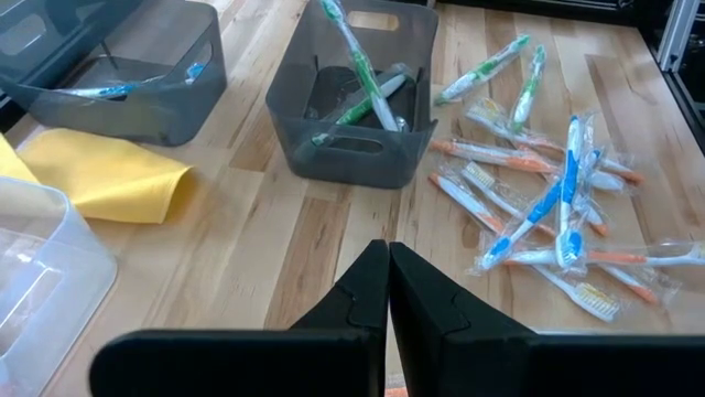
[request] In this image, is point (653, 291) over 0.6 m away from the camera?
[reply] Nope
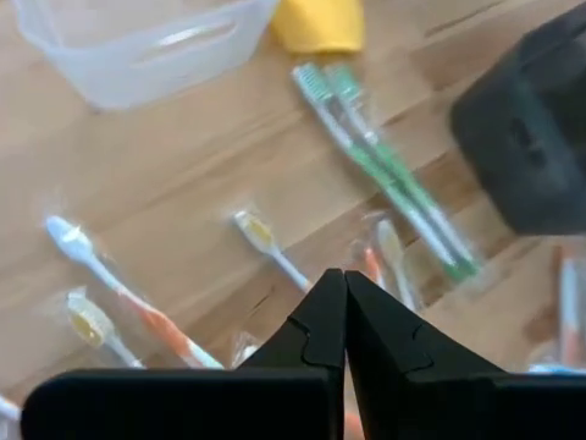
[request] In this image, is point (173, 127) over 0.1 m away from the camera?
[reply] Yep
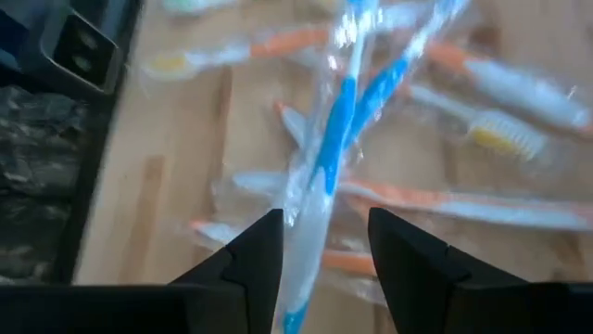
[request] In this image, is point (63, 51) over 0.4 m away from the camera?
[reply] Nope
